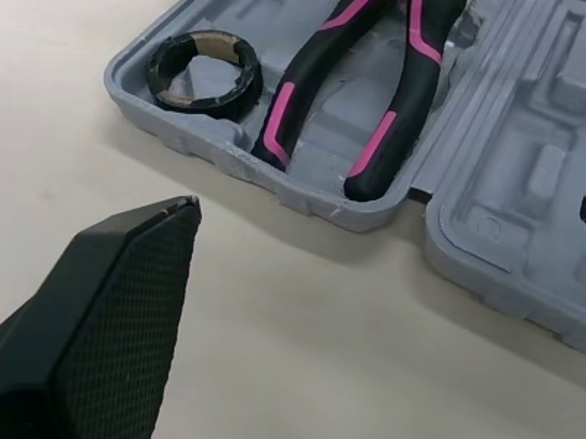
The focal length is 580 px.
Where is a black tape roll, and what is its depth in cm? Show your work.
Position in the image: (169, 62)
Edge pixels: (148, 63), (261, 81)
Apparent size = sqrt((261 - 148)^2 + (81 - 63)^2) = 114 px
Physical size ≈ 4.3 cm
Distance from the camera = focal length * physical size / apparent size = 580 * 4.3 / 114 = 21.9 cm
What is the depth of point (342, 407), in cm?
15.7
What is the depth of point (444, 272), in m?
0.17
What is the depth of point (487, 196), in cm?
18.9
